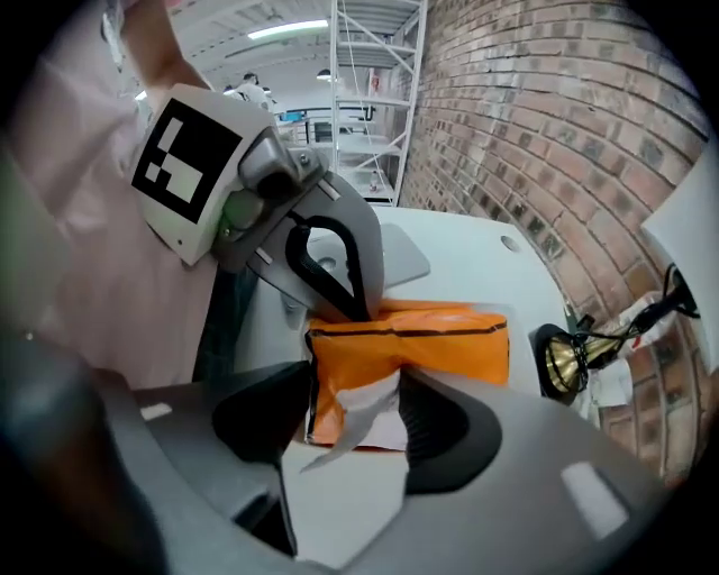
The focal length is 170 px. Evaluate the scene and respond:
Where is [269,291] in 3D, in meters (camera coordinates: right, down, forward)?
(-0.123, 0.010, 0.219)

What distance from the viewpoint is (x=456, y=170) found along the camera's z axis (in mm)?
615

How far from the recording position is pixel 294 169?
103 mm

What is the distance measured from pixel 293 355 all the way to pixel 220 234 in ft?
0.463

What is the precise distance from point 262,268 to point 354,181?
1854mm

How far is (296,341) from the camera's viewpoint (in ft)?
0.606

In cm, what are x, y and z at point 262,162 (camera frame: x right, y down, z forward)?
(-6.5, -8.3, 9.1)

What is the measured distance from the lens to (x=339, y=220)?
0.404ft

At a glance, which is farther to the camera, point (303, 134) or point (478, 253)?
point (303, 134)

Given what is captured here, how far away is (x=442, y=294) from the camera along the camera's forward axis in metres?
0.229

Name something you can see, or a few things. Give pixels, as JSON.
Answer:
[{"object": "white metal rack", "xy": [376, 101]}, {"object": "brick wall", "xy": [539, 124]}]

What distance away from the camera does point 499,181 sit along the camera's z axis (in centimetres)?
40.0

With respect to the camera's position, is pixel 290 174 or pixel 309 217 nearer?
pixel 290 174

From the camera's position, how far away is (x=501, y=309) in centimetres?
21.7

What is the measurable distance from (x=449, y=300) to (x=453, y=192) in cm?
69.5

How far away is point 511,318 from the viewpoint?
0.682 ft

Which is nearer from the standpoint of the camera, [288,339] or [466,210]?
[288,339]

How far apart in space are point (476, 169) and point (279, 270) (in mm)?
752
